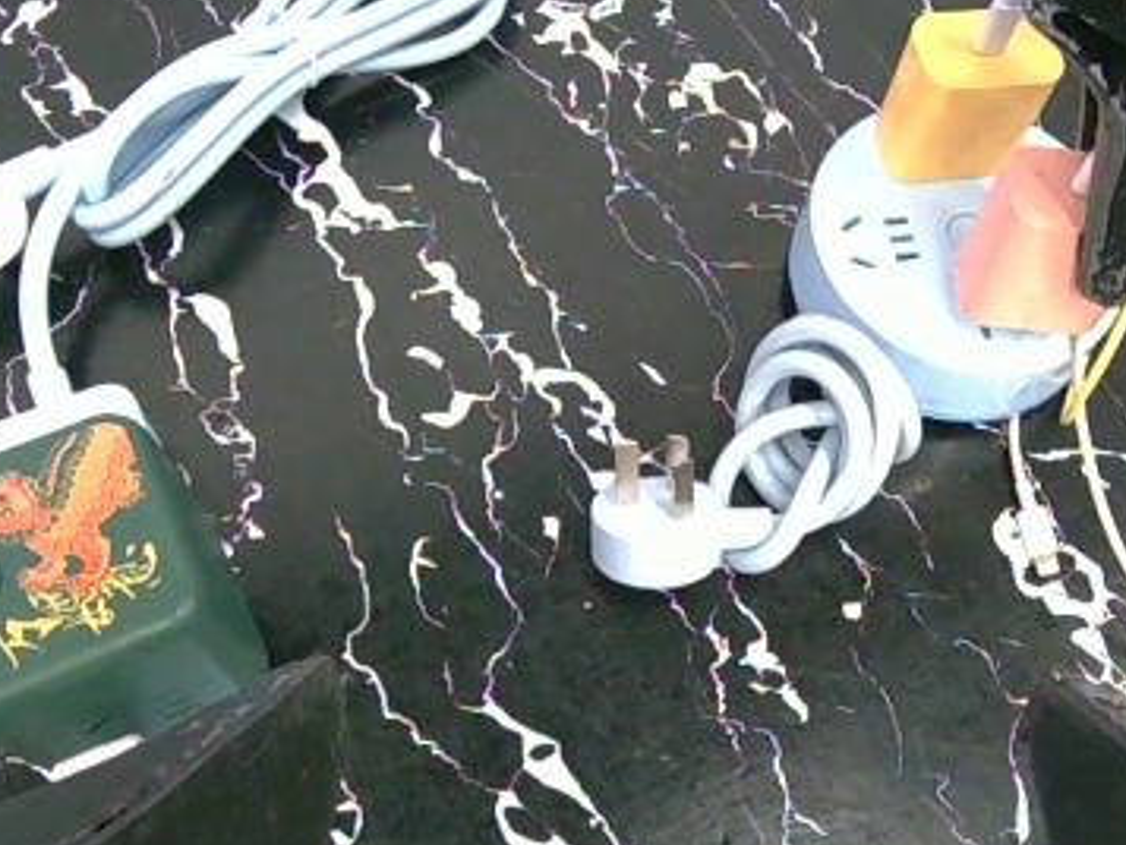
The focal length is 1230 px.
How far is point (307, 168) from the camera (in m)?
0.396
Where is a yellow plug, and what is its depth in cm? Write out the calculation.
Position in the image: (963, 105)
Edges: (897, 74), (1029, 126)
Size in pixels = √((1029 − 897)² + (126 − 74)²) = 142 px
Actual size ≈ 4.2 cm
Distance = focal length × actual size ÷ size in pixels = 1230 × 4.2 ÷ 142 = 36.4 cm
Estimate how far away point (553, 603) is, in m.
0.349
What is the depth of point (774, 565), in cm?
34.4
